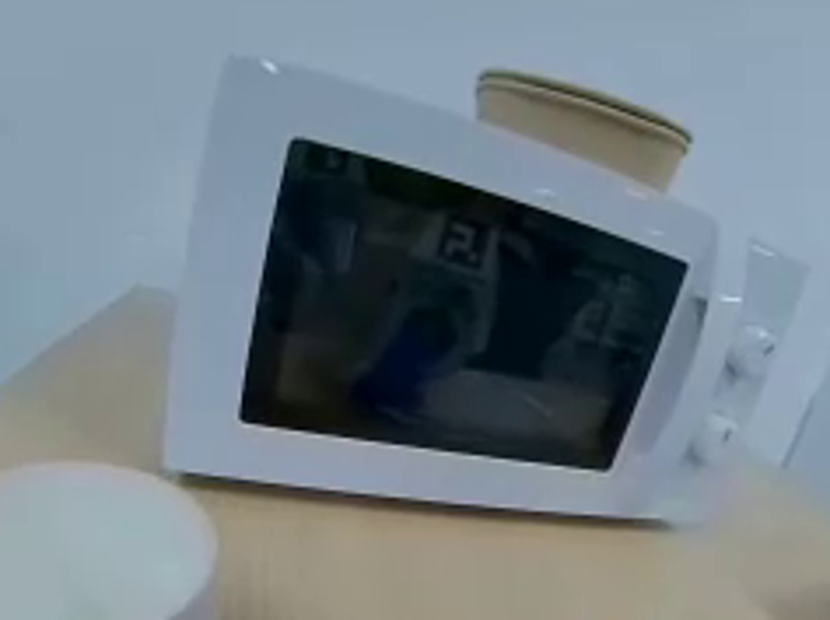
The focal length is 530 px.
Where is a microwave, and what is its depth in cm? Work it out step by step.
Position in the image: (432, 306)
Edge pixels: (448, 501), (507, 134)
Size in the image = sqrt((507 - 448)^2 + (501 - 134)^2) = 372 px
Actual size: about 24.0 cm
Depth = focal length * actual size / size in the image = 530 * 24.0 / 372 = 34.2 cm
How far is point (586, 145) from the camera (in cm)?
34.7
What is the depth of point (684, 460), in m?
0.41
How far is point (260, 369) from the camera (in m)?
0.30
